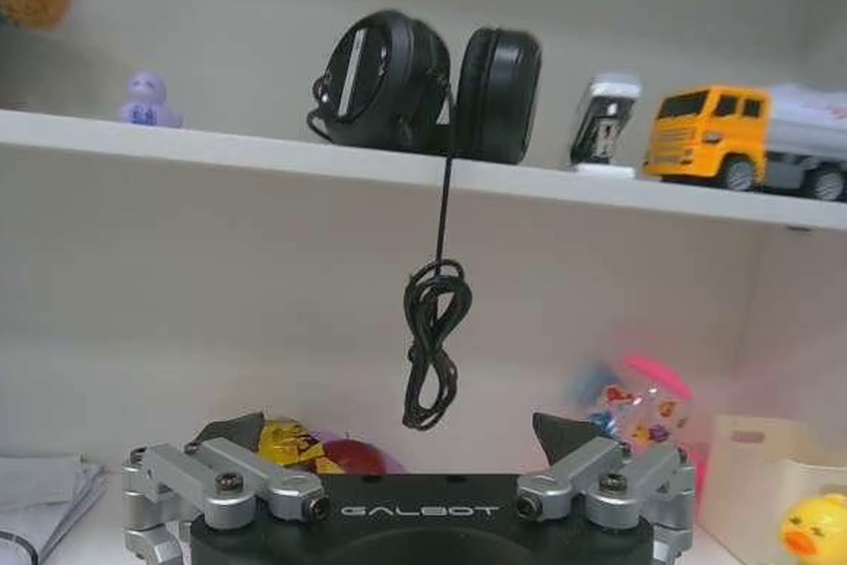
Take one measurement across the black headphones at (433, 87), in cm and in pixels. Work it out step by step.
Physical size ≈ 15.0 cm
Endpoints: (326, 71), (534, 102)
Size in the image = sqrt((534 - 326)^2 + (102 - 71)^2) = 210 px
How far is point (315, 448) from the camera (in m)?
0.53
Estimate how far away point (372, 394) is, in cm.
63.7
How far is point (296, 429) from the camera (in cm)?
54.5
